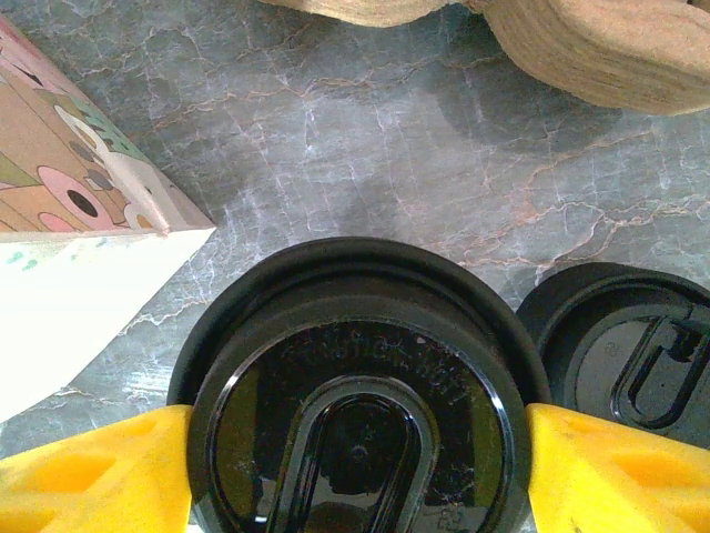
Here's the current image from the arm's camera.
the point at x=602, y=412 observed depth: 16.7 cm
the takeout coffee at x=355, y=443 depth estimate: 8.9 cm
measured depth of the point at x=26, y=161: 10.4 cm
